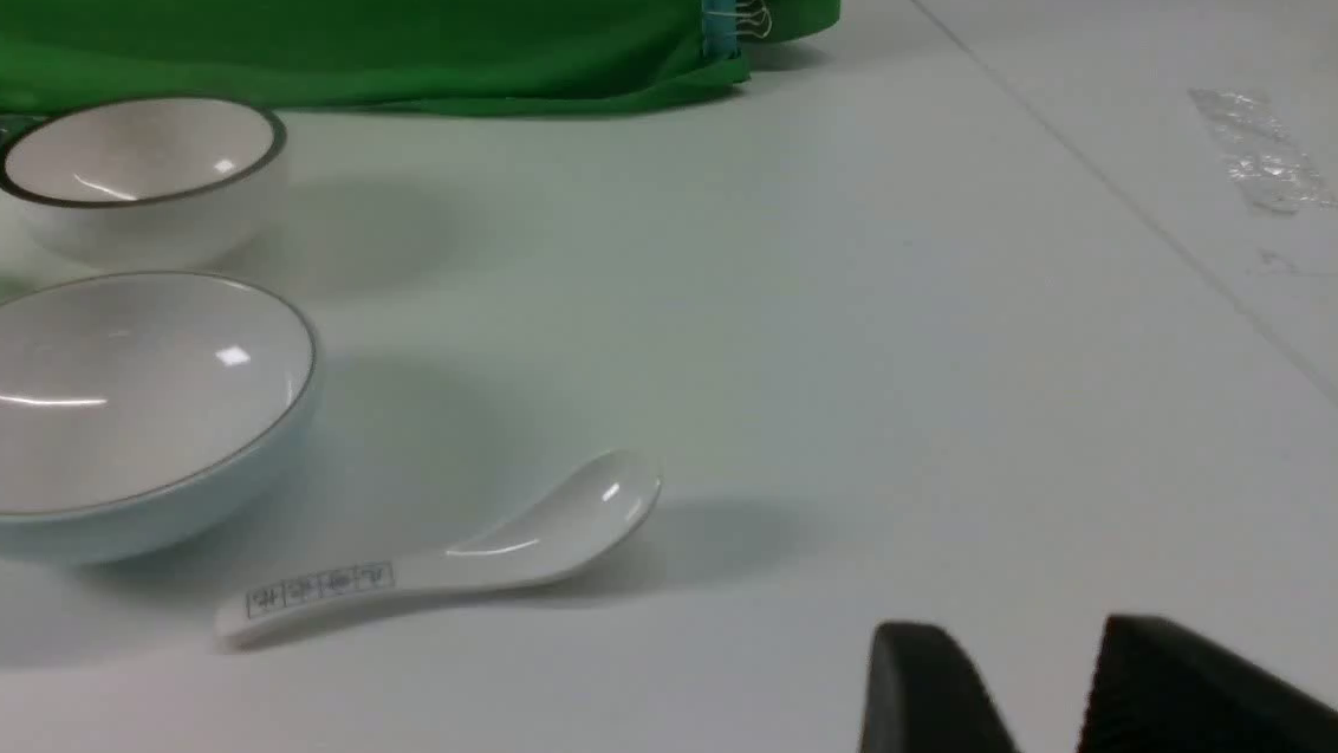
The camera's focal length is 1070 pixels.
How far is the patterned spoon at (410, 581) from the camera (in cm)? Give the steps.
Actual span ≈ 12.9 cm
Edges: (232, 650), (660, 487)
Span in the image = √((660 − 232)² + (650 − 487)²) = 458 px
Distance = focal length × actual span ÷ span in the image = 1070 × 12.9 ÷ 458 = 30.1 cm
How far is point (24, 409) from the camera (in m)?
0.369
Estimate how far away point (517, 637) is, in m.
0.305
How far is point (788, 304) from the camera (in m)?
0.454
